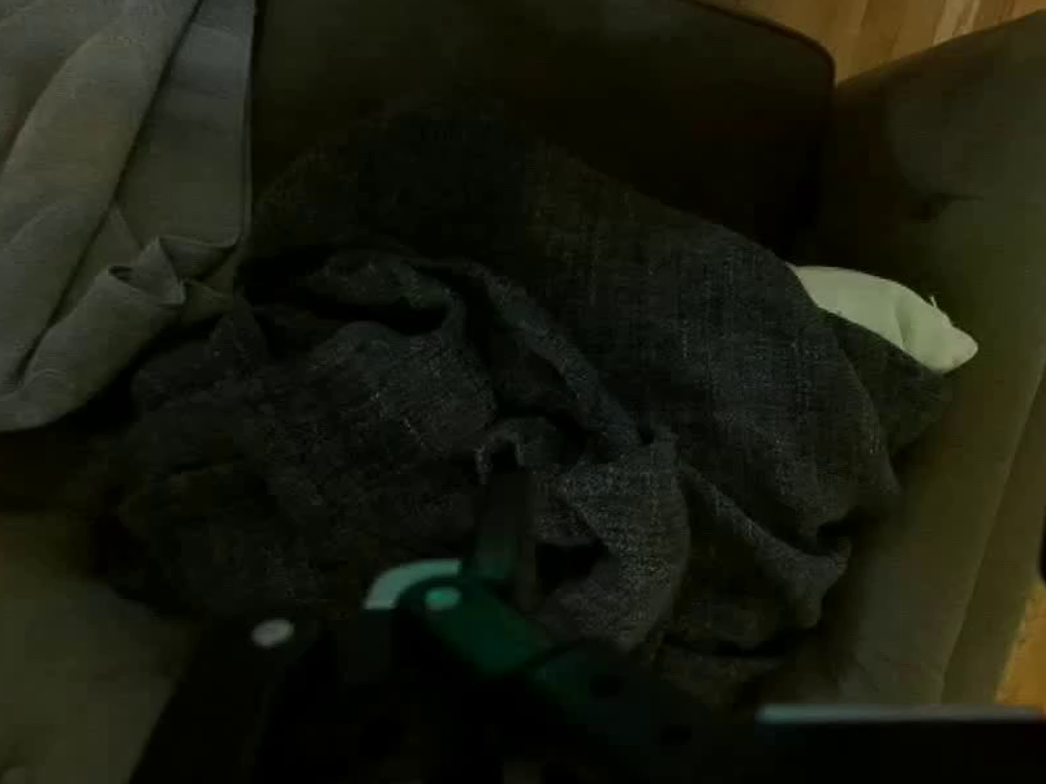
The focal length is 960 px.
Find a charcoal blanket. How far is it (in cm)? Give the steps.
Position in the image: (610, 343)
Edges: (236, 302), (814, 627)
Apparent size = √((814 − 236)² + (627 − 302)²) = 663 px
True size ≈ 43.8 cm
Depth = focal length × true size / apparent size = 960 × 43.8 / 663 = 63.4 cm
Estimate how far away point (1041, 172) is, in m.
0.659
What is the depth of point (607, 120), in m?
0.828
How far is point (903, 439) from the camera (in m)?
0.663
